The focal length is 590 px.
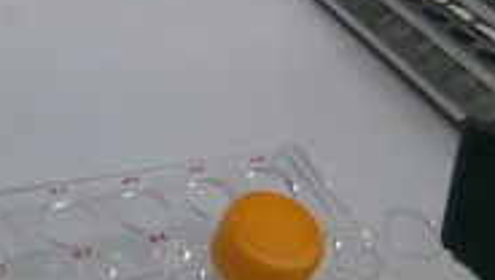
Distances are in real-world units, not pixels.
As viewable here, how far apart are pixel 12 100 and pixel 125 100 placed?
2.47 inches

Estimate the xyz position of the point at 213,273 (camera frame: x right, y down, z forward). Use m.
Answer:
(-0.007, 0.028, 0.123)

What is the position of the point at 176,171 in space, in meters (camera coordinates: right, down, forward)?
(-0.024, 0.010, 0.196)

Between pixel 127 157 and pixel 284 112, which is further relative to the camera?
pixel 284 112

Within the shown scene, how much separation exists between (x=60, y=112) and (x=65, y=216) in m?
0.145

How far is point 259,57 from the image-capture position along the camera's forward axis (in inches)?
15.56

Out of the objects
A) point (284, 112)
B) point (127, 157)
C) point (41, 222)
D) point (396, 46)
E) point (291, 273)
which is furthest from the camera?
point (396, 46)

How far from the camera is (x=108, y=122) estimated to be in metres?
0.305

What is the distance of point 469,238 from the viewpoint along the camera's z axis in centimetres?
10.3

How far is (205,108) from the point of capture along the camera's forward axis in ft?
1.113

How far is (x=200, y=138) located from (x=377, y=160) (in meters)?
0.104

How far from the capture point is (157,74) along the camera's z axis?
0.350m

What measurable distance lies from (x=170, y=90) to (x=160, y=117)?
0.026 m

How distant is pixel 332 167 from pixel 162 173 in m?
0.159

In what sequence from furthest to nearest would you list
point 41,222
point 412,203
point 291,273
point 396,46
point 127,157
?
point 396,46 → point 412,203 → point 127,157 → point 41,222 → point 291,273

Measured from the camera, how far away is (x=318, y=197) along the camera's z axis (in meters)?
0.207

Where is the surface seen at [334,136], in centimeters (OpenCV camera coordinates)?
(4.9, -0.2, 35.7)

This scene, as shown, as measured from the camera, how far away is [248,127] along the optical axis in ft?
1.112

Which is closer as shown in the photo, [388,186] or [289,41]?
[388,186]

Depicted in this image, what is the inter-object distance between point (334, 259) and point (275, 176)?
3.7 cm

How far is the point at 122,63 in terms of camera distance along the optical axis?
34.7 centimetres

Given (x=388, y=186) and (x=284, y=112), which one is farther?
(x=284, y=112)

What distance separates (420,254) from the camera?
0.499 feet
